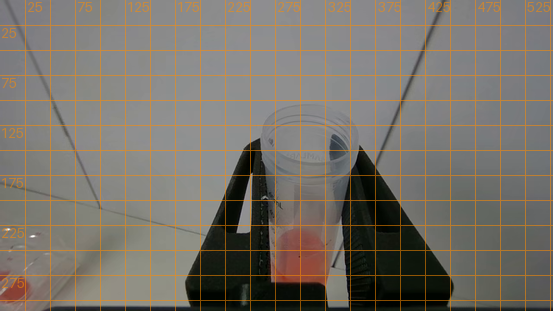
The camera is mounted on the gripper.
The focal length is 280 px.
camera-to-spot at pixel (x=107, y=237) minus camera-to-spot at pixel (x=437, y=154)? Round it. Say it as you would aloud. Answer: Sixteen centimetres.
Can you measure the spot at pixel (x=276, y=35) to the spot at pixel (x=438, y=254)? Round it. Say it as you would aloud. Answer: Thirty-four centimetres.
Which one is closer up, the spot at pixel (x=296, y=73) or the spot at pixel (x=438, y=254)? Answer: The spot at pixel (x=296, y=73).
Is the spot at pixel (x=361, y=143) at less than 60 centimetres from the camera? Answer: Yep.
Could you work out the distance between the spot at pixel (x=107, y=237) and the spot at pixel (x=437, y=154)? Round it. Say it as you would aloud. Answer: Forty-seven centimetres.
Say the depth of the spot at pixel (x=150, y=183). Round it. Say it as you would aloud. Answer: Forty-one centimetres.
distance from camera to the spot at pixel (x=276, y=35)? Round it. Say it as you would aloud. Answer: Twenty-four centimetres.
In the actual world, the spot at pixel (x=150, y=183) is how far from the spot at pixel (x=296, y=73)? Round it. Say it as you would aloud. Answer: Twenty-seven centimetres.
